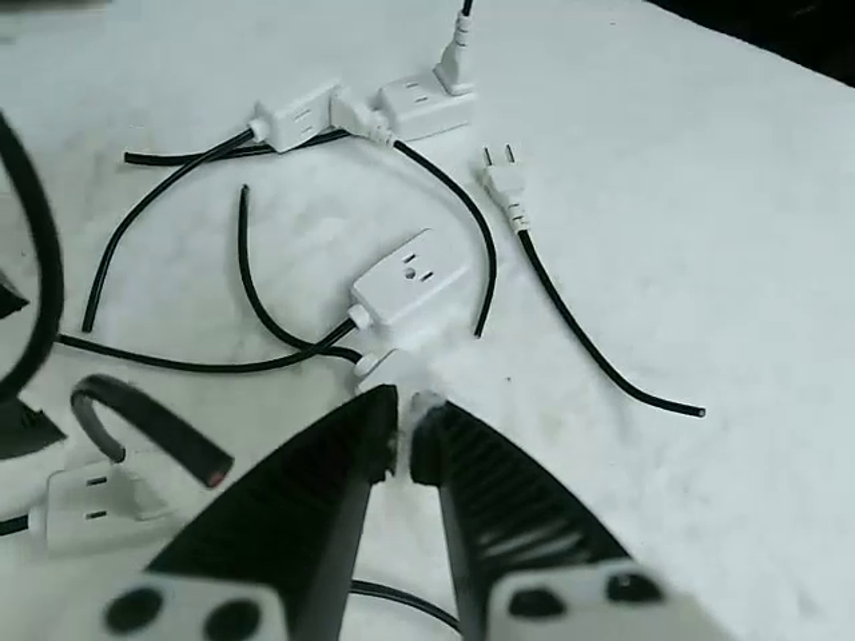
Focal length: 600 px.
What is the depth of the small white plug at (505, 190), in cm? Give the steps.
Real size ≈ 1.8 cm
Edges: (488, 193), (524, 187)
Size in the image = √((524 - 488)² + (193 - 187)²) = 36 px
Depth = focal length · real size / size in the image = 600 · 1.8 / 36 = 30.0 cm
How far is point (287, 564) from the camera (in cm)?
8.4
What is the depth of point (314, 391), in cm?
25.8
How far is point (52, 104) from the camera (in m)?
0.32
